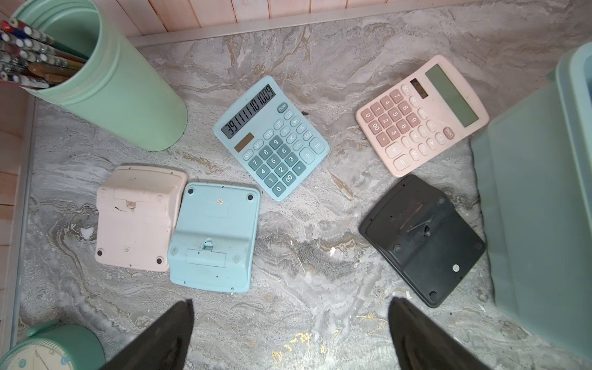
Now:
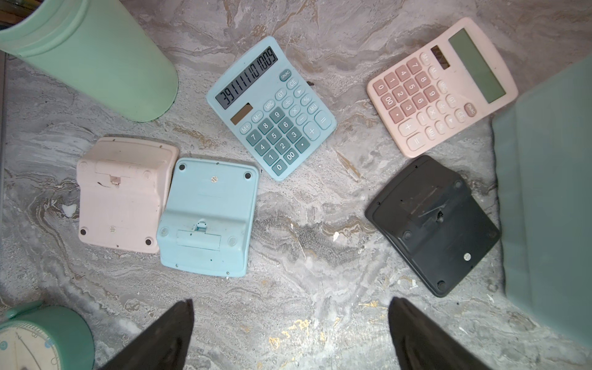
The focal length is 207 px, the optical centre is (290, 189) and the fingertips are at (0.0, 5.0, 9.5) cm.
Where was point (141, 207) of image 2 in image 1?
[153, 228]
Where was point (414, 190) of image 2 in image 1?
[402, 207]
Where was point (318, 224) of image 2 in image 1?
[316, 241]
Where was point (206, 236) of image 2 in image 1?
[212, 253]
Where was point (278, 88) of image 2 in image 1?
[276, 118]
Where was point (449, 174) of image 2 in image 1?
[433, 191]
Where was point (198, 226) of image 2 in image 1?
[205, 245]
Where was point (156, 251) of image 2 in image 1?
[166, 269]
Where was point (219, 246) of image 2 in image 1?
[225, 263]
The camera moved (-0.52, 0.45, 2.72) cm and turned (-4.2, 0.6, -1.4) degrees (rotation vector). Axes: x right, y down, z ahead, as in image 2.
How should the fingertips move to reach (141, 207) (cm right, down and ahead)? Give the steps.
Match in image 1: (153, 228)
Lens distortion: small
With the camera's turn undone = (153, 228) rotated by (4.2, -0.6, 1.4) degrees = (151, 209)
Shift in x = 151 - 141 = 10 px
Pixels from centre = 151 - 290 = -139 px
Depth = (focal length * move right - pixels from centre * move ahead) / shift = (207 * (-0.52) - (-139) * 2.72) / 10 = (-107.64 - (-378.08)) / 10 = 270.44 / 10 = 27.0 cm
Right of the camera ≈ -19.5 cm
Down from the camera ≈ 2.2 cm
From the fingertips = (right, down, depth) - fingertips = (-19.5, 2.2, 27.0) - (0.0, 5.0, 9.5) = (-19.5, -2.8, 17.5) cm
If I closed now, would that point be between the fingertips? no
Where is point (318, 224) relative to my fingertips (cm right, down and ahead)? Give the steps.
Match in image 1: (316, 241)
Lens distortion: small
With the camera's turn undone = (316, 241) rotated by (4.2, -0.6, 1.4) degrees = (312, 226)
Shift in x = 312 - 318 = -6 px, too small to triangulate
Estimated depth ≈ 28.7 cm
Right of the camera ≈ 3.9 cm
Down from the camera ≈ 4.6 cm
From the fingertips = (right, down, depth) - fingertips = (3.9, 4.6, 28.7) - (0.0, 5.0, 9.5) = (3.9, -0.4, 19.2) cm
If I closed now, would that point be between the fingertips? no
